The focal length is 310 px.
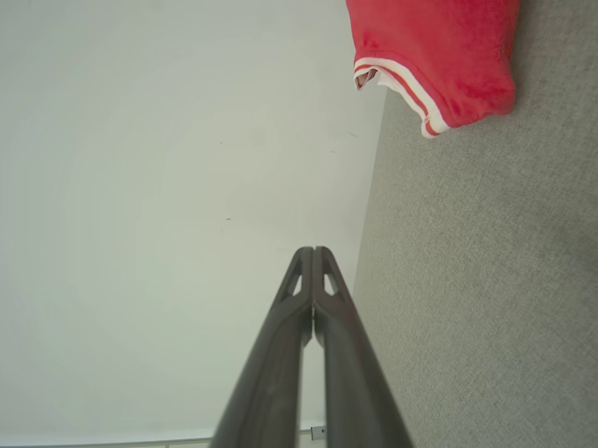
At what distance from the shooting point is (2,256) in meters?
0.65

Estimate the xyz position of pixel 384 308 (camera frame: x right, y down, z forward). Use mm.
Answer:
(94, 94, 334)

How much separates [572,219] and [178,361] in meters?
0.92

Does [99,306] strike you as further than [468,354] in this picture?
Yes

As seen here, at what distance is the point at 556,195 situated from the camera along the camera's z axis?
124 mm

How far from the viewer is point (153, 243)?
25.63 inches

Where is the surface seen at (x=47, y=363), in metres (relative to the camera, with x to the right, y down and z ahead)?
(-0.653, 0.362, 0.821)

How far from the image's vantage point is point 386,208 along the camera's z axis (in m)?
0.33

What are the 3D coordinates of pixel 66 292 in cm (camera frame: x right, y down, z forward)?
(-51.3, 15.2, 70.4)

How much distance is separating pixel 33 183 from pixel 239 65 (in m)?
0.43

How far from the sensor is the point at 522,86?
0.14m

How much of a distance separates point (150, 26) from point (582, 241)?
0.57m

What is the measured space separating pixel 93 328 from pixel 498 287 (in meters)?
0.88

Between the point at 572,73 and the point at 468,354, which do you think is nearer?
the point at 572,73

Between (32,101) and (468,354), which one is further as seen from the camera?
(32,101)

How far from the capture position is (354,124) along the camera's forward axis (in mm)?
542

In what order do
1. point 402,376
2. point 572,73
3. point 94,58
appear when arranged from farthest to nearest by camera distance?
point 94,58
point 402,376
point 572,73

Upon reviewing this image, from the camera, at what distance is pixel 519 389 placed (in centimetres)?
14.4

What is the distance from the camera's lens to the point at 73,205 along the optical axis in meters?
0.60

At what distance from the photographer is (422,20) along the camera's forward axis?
15.7 centimetres

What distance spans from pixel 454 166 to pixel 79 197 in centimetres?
64.5

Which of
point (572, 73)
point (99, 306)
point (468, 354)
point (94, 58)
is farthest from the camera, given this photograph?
point (99, 306)

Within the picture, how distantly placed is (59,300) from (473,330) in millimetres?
845
